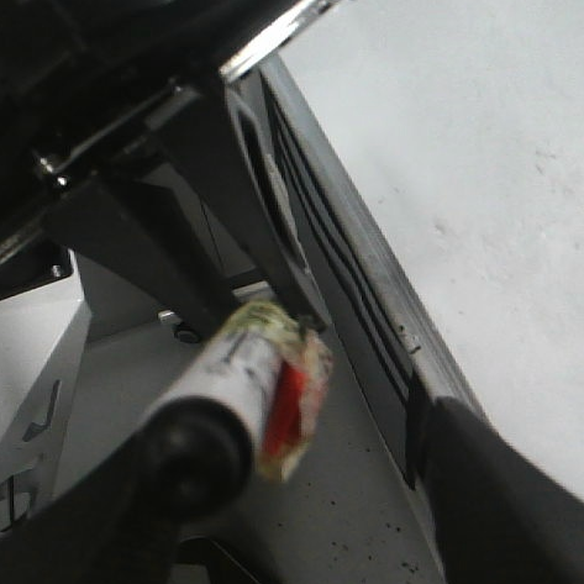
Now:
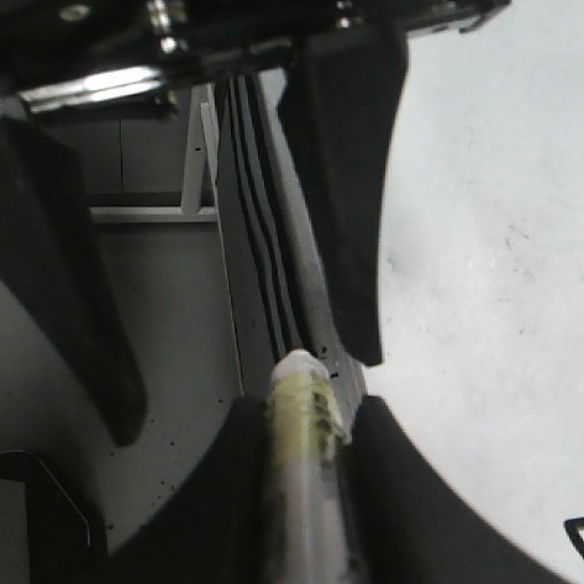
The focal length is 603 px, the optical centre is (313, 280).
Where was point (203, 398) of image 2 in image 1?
[349, 449]
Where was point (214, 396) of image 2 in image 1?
[359, 445]
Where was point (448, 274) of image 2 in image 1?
[493, 219]
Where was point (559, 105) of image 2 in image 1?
[549, 27]
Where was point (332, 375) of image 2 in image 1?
[414, 351]
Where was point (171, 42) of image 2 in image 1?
moved
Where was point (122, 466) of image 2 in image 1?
[293, 534]
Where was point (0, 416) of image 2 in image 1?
hidden
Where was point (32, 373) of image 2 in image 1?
hidden
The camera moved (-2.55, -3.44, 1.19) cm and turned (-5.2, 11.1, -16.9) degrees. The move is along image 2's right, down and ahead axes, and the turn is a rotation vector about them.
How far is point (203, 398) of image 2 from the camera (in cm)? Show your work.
Match in image 1: (349, 449)
Lens distortion: small
Without the rotation = (349, 449) rotated by (5.2, -11.1, 16.9) degrees = (191, 380)
Parallax in y = 380 − 398 = -18 px
Pixels from centre = 380 − 280 = 100 px
Depth = (focal length × move down − pixels from centre × move ahead) ÷ parallax = (603 × (-3.44) − 100 × 1.19) ÷ (-18) = (-2074.32 − 119) ÷ (-18) = -2193.32 ÷ (-18) = 121.9 cm
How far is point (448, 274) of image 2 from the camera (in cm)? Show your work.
Match in image 1: (493, 219)
Lens distortion: small
Without the rotation = (493, 219) rotated by (5.2, -11.1, 16.9) degrees = (391, 204)
Parallax in y = 204 − 274 = -70 px
Pixels from centre = 204 − 280 = -76 px
Depth = (focal length × move down − pixels from centre × move ahead) ÷ parallax = (603 × (-3.44) − (-76) × 1.19) ÷ (-70) = (-2074.32 − (-90.44)) ÷ (-70) = -1983.88 ÷ (-70) = 28.3 cm
